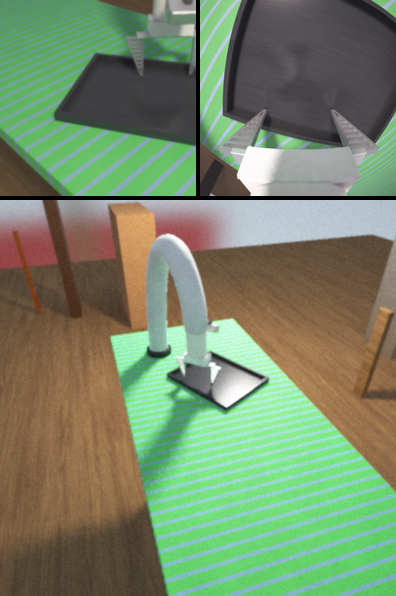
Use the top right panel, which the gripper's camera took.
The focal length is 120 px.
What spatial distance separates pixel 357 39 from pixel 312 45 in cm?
5.7

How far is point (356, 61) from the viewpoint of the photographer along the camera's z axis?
13.3cm

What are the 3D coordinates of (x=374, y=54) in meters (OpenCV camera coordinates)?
(0.099, -0.056, 0.128)

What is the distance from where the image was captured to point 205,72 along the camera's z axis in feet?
0.464

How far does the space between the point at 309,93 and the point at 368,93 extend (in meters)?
0.084

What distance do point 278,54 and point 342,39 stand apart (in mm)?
77

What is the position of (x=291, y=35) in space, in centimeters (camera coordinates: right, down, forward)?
(-0.8, -7.1, 12.3)

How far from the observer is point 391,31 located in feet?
0.371

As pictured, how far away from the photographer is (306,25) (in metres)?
0.118

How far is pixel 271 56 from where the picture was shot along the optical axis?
133mm

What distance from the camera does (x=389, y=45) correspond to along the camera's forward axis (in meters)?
0.121

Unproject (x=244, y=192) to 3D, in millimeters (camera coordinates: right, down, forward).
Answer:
(-1121, 1973, 1788)

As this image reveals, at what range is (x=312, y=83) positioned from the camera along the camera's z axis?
0.145 metres

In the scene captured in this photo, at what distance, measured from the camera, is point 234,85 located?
14.7 centimetres

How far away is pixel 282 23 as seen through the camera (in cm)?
11.8

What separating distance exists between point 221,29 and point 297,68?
0.385 ft

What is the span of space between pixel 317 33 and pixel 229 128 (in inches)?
7.70
